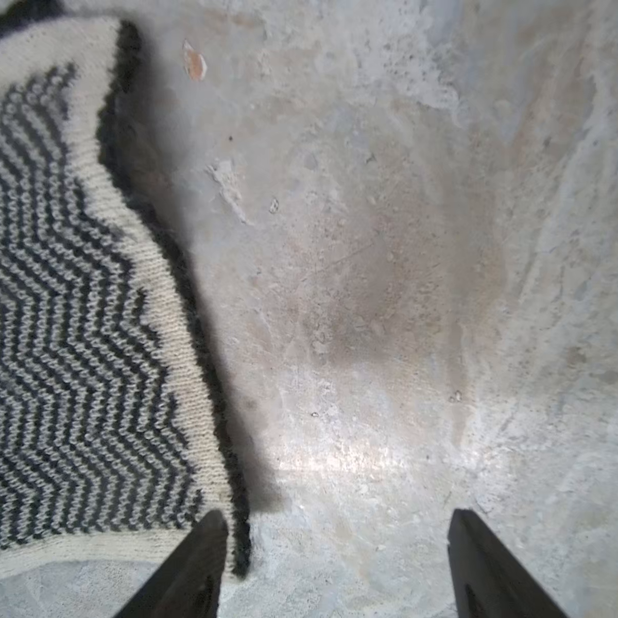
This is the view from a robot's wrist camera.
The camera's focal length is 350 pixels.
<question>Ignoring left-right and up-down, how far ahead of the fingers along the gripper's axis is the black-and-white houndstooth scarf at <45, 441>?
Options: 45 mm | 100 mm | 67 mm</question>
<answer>67 mm</answer>
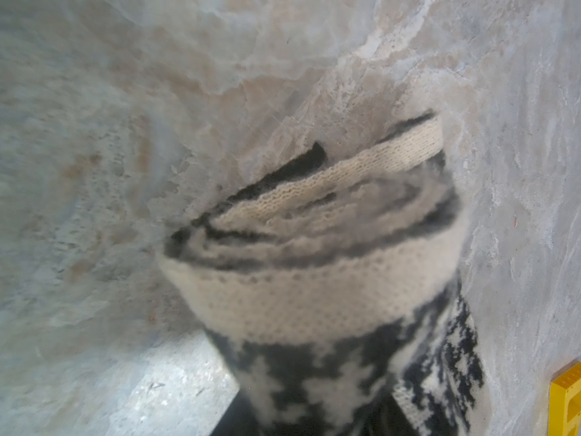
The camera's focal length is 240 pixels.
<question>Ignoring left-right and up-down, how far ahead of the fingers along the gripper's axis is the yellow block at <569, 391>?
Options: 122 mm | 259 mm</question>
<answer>122 mm</answer>
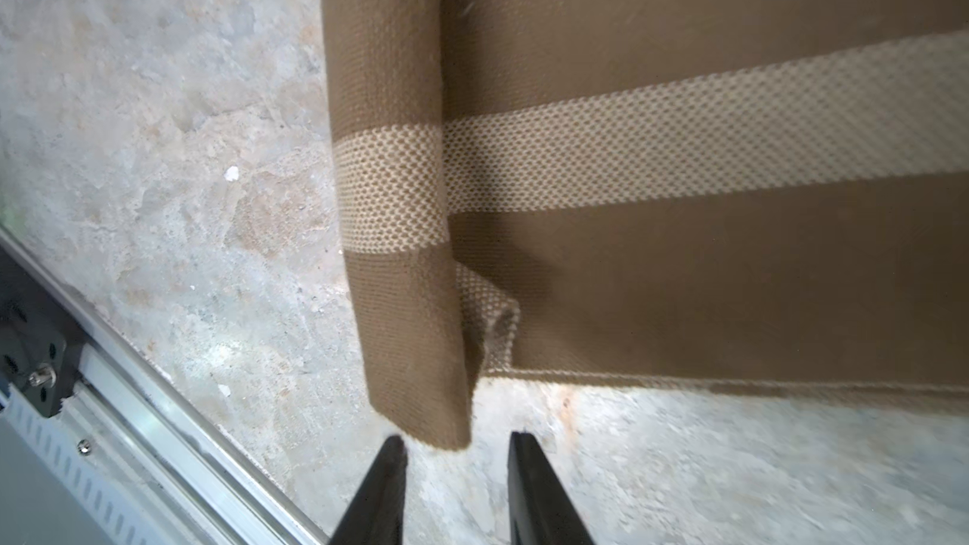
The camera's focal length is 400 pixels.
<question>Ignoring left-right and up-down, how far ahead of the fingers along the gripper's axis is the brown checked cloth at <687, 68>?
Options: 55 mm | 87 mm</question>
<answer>55 mm</answer>
